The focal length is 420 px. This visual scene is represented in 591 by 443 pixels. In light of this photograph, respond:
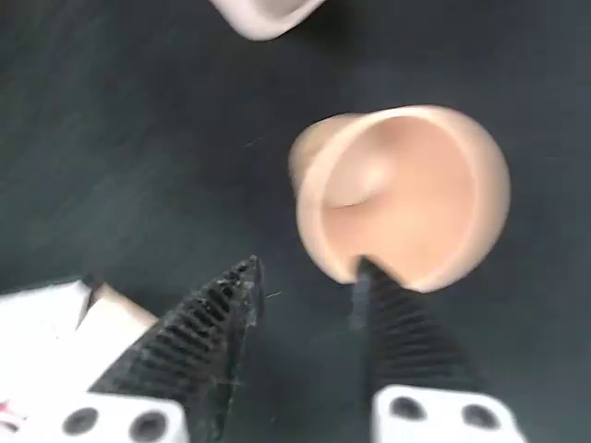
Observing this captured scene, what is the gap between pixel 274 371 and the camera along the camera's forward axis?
27.5cm

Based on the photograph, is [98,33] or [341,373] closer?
[98,33]

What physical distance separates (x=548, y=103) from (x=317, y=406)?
0.789 ft

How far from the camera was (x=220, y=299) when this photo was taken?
4.42 inches

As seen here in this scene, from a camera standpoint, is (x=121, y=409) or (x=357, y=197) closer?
(x=121, y=409)

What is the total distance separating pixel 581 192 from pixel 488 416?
0.793 ft

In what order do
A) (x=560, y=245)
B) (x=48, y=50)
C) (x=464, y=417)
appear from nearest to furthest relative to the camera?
(x=464, y=417) < (x=48, y=50) < (x=560, y=245)

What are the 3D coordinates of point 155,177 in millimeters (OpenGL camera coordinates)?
(-71, 20, -221)

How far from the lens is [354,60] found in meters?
0.216

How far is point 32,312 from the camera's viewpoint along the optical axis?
22.8 centimetres

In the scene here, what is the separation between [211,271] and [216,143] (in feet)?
0.247

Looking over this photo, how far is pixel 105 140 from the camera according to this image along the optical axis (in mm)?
211

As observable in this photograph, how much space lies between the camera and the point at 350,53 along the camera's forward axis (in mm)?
214

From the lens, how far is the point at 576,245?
0.275 metres

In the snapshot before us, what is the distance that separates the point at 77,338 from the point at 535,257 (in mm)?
284

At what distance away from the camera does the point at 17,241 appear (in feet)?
0.728

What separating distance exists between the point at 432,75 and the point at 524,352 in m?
0.210

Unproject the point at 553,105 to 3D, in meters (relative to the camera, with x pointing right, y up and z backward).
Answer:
(0.151, 0.063, -0.241)

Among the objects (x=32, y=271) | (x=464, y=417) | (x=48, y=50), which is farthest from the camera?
(x=32, y=271)

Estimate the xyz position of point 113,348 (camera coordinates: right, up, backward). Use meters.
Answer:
(-0.101, -0.076, -0.240)

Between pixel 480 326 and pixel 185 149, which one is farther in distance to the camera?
pixel 480 326

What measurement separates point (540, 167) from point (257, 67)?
0.583ft

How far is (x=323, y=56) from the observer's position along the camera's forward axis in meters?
0.213
